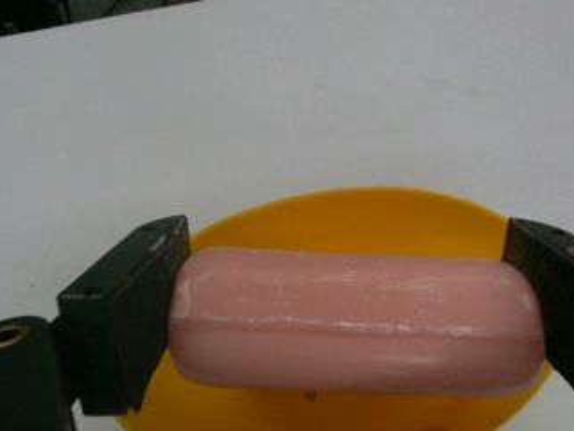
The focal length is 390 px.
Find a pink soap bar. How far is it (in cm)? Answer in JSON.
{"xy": [313, 322], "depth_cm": 7.2}
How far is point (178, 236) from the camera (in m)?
0.087
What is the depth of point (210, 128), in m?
0.204
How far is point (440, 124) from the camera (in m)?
0.206
